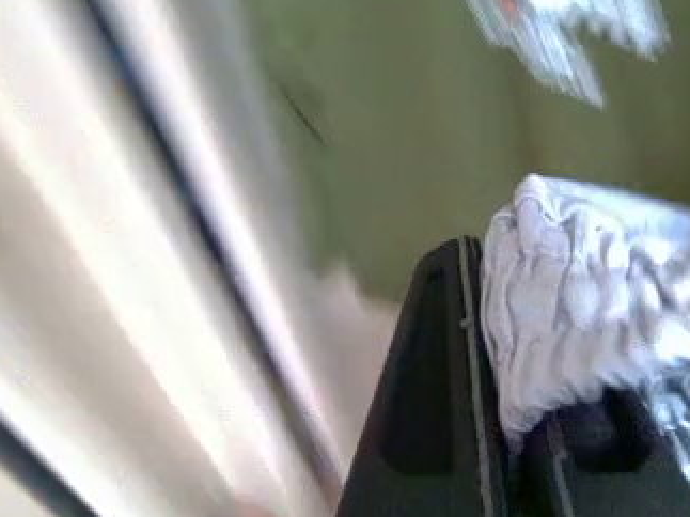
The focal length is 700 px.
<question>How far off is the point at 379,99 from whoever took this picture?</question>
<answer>511 millimeters</answer>
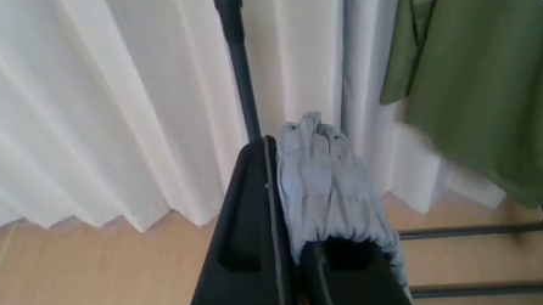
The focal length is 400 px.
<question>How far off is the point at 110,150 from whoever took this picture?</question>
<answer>959 millimeters</answer>
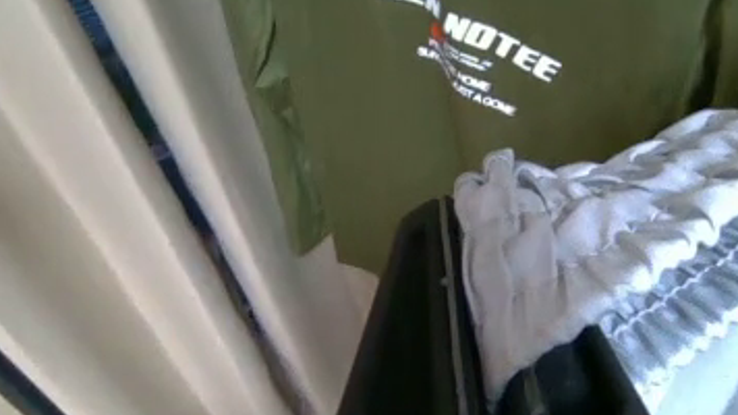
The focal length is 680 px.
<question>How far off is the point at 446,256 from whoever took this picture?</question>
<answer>101 millimeters</answer>
